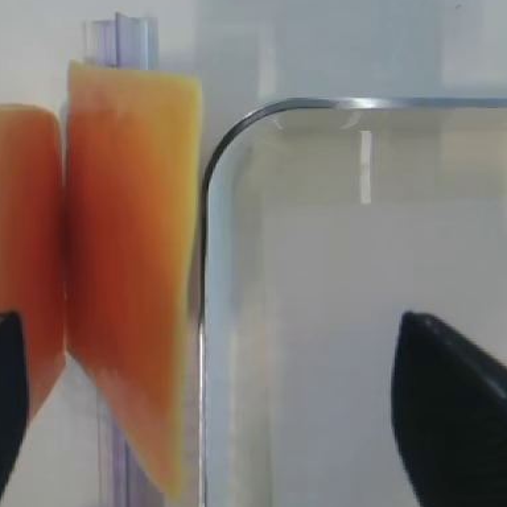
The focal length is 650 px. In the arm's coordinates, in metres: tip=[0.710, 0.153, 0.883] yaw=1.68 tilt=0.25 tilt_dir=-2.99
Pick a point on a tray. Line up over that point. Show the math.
Tray: at (229, 297)
Going straight down, the gripper lands at: (207, 240)
Error right in the picture ≈ 0.007 m
Error up in the picture ≈ -0.020 m
Picture right, in the arm's axes = (cos(yaw), sin(yaw)) = (cos(1.68), sin(1.68)) = (-0.109, 0.994)
Picture up, in the arm's axes = (-sin(yaw), cos(yaw)) = (-0.994, -0.109)
Move = error right × picture right + error up × picture up = 0.007 × (-0.109, 0.994) + (-0.020) × (-0.994, -0.109) = (0.019, 0.009) m
Target = tip + move = (0.710, 0.153) + (0.019, 0.009) = (0.729, 0.162) m
Length of the move = √(0.019² + 0.009²) = 0.021 m
Lined up already (within 0.02 m)? 0.021 ≥ 0.02, so no
